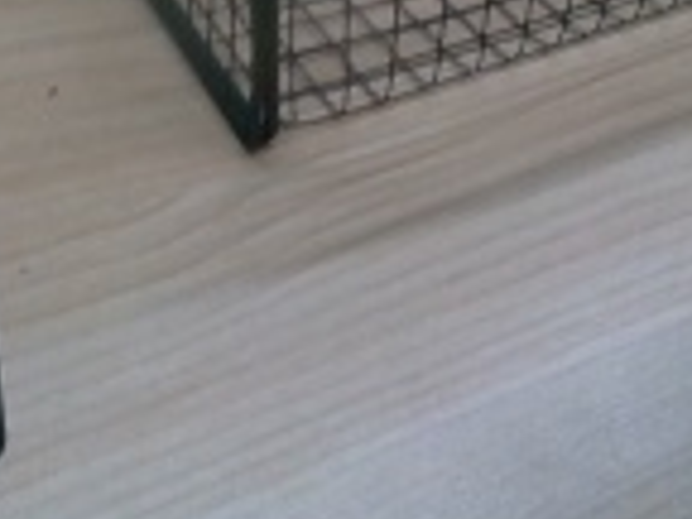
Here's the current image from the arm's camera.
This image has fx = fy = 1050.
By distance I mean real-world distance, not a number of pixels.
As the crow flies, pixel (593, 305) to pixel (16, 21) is 17 cm.
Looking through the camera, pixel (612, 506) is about 19 cm away.
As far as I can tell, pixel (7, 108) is 26 cm from the camera.
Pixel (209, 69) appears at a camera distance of 26 cm.
